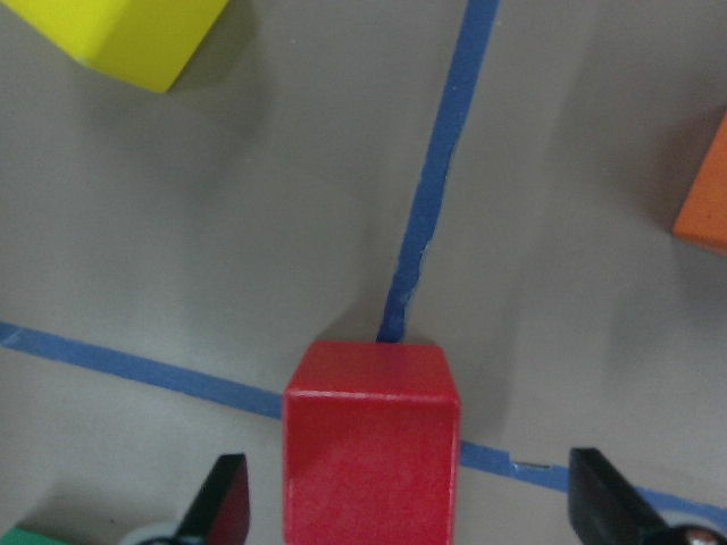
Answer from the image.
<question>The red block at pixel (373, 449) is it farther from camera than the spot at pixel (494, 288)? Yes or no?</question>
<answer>No</answer>
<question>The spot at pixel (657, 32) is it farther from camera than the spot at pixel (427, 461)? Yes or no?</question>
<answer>Yes</answer>
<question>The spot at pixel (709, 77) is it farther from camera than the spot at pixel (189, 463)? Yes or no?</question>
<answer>No</answer>
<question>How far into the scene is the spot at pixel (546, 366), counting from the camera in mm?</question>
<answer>Roughly 190 mm.</answer>
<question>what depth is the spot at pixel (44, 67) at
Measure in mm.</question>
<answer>That's 181 mm.</answer>
